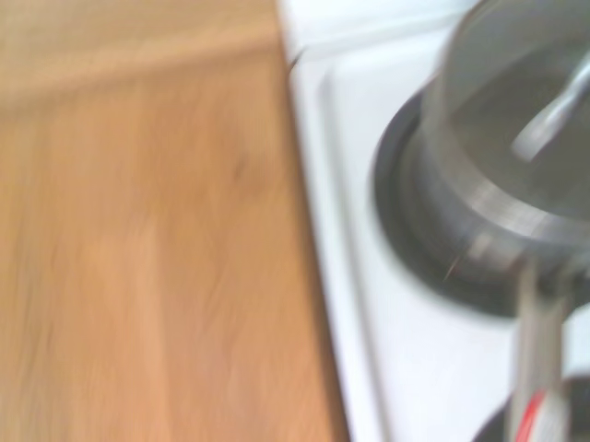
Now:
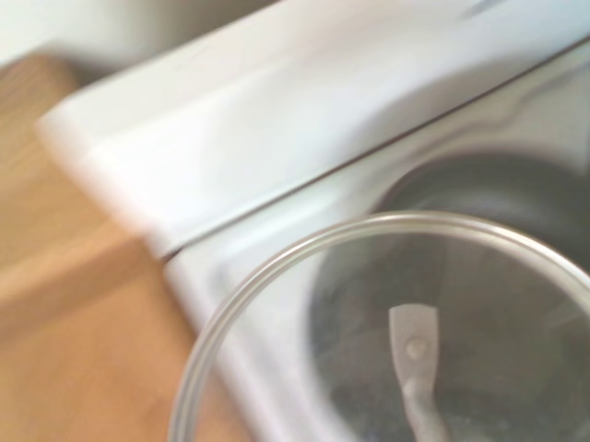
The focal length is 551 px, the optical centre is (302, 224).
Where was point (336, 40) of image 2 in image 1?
out of view
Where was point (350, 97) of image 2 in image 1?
out of view
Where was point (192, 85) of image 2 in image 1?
out of view
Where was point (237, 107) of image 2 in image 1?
out of view
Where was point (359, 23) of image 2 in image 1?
out of view
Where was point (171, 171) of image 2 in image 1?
out of view
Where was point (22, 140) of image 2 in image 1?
out of view
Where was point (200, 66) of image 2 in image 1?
out of view
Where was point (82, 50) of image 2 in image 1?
out of view
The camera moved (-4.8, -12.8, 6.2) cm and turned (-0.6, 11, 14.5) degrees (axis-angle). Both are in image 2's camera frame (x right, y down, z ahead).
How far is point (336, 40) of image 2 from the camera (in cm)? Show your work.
In image 1: out of view, so can't triangulate
Depth ~ 30.2 cm
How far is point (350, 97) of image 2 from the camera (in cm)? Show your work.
In image 1: out of view, so can't triangulate
Depth ~ 34.3 cm
